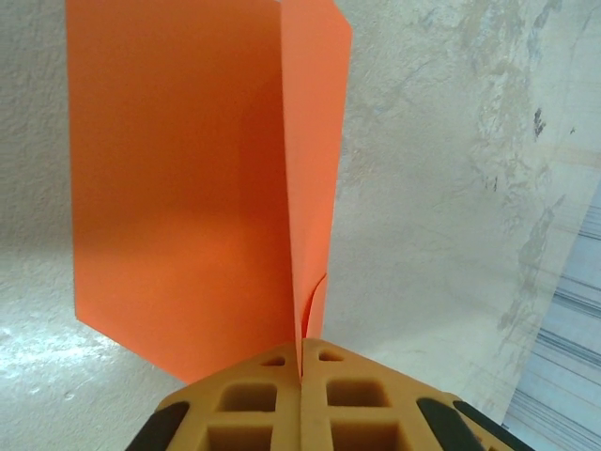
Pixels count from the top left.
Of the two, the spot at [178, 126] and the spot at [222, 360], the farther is the spot at [222, 360].
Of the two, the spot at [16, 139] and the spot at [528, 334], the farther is the spot at [528, 334].
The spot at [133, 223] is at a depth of eleven centimetres.
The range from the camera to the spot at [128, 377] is twelve centimetres.
